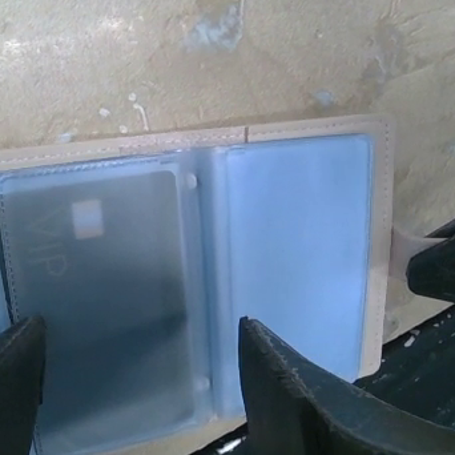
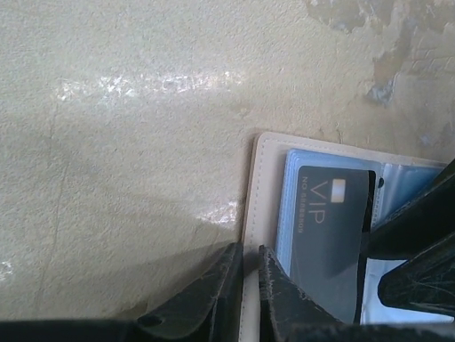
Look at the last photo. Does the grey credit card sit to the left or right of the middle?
right
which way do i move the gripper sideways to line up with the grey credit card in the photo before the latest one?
left
